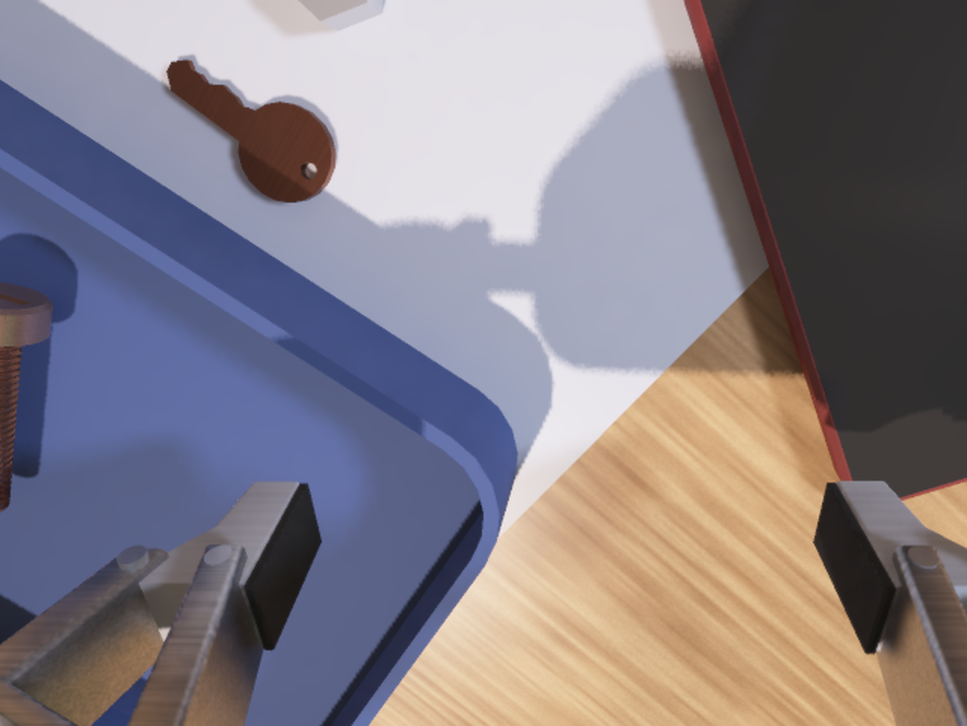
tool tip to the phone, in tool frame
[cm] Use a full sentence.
Measured from the fingertips in the gripper frame, the phone lies 8.4cm right, 5.0cm up and 3.9cm forward.
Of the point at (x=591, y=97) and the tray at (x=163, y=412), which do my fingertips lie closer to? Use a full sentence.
The jaws are nearer to one of the point at (x=591, y=97) and the tray, namely the point at (x=591, y=97).
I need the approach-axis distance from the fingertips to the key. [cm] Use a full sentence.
Ignoring sideways offset, the key is ahead of the fingertips along the gripper's pointing direction by 5.7cm.
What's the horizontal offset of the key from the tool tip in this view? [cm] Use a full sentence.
The left/right displacement of the key relative to the tool tip is 7.2cm left.
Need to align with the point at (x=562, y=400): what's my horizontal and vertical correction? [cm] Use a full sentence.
Relative to where the gripper currently aims, the point at (x=562, y=400) lies 0.0cm left and 0.2cm up.
